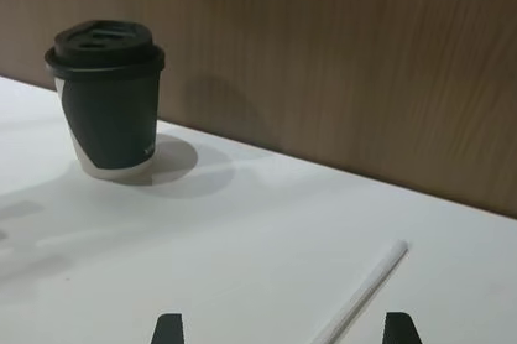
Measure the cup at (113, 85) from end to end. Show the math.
True size ≈ 12.1 cm
Endpoints: (92, 21), (142, 169)
Size in pixels = √((142 − 92)² + (169 − 21)²) = 156 px
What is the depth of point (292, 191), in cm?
40.8
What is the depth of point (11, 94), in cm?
53.5
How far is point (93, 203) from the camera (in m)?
0.38
